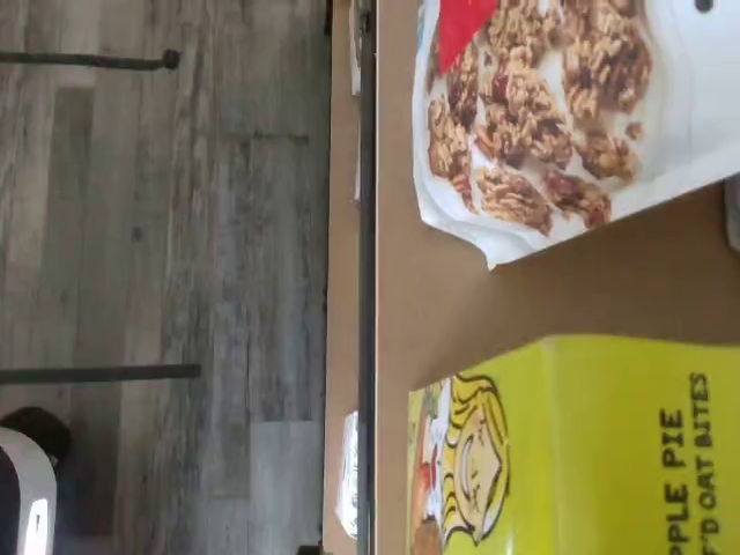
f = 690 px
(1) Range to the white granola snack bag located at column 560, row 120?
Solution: 18.9 cm
